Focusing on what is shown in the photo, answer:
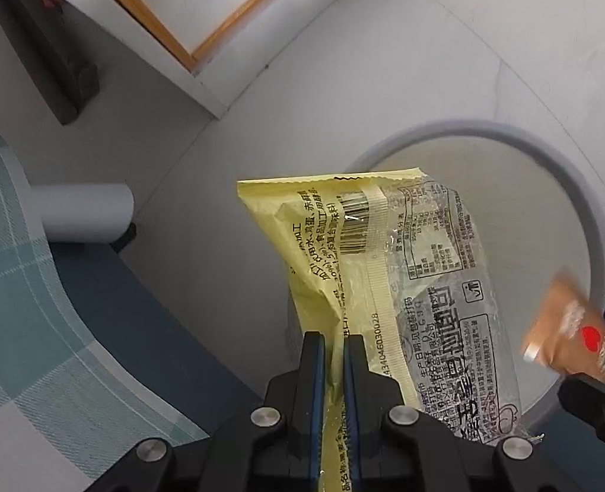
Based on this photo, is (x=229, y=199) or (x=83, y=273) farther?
(x=229, y=199)

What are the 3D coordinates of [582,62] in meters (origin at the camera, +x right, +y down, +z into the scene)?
(0.394, -0.270, 0.359)

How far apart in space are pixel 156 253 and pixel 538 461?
0.44 meters

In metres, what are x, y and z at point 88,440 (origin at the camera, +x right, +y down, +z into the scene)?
(-0.107, 0.092, 0.137)

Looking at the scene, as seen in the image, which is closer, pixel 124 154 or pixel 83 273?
pixel 83 273

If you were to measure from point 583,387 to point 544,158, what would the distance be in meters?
0.13

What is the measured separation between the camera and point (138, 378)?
205 millimetres

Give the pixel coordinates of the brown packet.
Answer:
(577, 335)

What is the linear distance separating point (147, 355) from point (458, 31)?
47.8cm

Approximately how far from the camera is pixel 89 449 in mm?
133

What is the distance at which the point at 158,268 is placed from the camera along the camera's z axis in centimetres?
42.5

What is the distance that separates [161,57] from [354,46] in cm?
24.5

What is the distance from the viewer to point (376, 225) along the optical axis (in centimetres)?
12.5

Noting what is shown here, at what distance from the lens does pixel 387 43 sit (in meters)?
0.38

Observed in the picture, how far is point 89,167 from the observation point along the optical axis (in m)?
0.42

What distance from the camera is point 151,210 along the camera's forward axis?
41.9 cm

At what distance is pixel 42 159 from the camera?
1.382 ft
